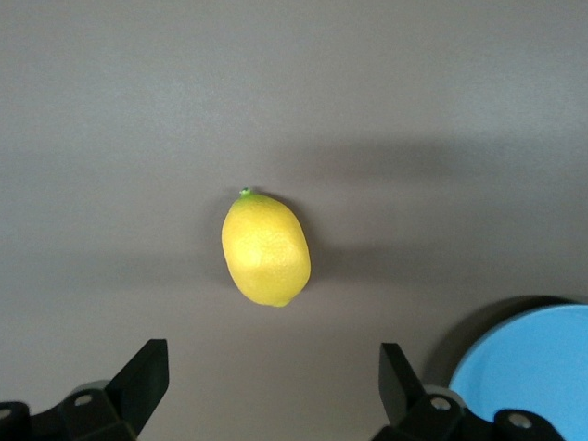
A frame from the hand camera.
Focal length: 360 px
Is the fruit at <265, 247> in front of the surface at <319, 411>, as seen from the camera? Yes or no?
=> Yes
